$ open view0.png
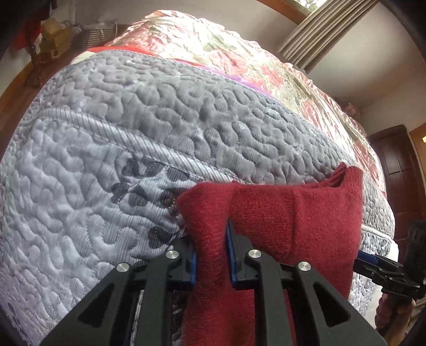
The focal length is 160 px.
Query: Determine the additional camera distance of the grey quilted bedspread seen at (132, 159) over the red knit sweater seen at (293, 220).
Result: Roughly 0.8 inches
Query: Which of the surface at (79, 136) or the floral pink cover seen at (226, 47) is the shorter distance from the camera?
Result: The surface at (79, 136)
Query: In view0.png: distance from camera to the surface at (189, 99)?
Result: Roughly 6.2 inches
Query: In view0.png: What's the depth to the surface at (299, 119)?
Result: Roughly 8.6 inches
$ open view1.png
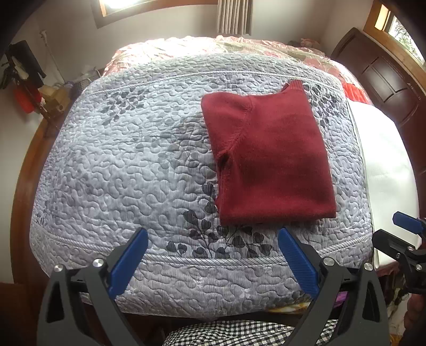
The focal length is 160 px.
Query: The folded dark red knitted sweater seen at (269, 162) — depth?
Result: Roughly 10.4 inches
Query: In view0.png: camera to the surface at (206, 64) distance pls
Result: Roughly 20.2 inches
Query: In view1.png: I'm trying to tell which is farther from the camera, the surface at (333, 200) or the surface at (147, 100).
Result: The surface at (147, 100)
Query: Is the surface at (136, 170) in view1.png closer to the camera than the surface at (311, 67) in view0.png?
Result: Yes
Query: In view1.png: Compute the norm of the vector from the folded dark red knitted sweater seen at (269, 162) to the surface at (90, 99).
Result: Roughly 23.1 inches
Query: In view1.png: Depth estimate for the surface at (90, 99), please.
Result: Roughly 15.4 inches
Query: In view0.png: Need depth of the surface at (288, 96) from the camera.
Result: Roughly 25.9 inches
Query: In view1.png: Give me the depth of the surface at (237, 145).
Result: Roughly 10.4 inches
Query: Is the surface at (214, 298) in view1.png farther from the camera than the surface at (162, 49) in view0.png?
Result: No
